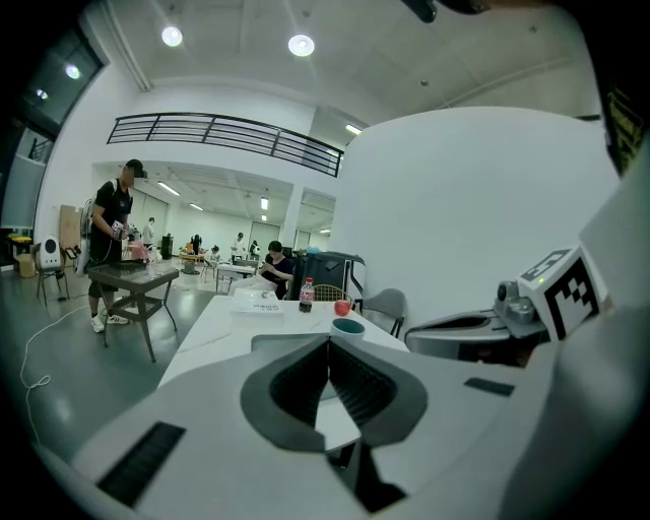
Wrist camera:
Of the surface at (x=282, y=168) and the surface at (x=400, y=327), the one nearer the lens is the surface at (x=400, y=327).
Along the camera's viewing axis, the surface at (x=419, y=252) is 1.34 m out.
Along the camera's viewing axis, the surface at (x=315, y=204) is 3.97 m out.
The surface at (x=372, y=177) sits 2.15 m from the camera.
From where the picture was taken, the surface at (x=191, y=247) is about 4.51 m away.
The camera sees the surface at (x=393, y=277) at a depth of 1.58 m.
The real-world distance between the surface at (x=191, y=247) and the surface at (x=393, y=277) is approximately 6.36 m.
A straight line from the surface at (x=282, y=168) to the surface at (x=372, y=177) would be 1.77 m long.
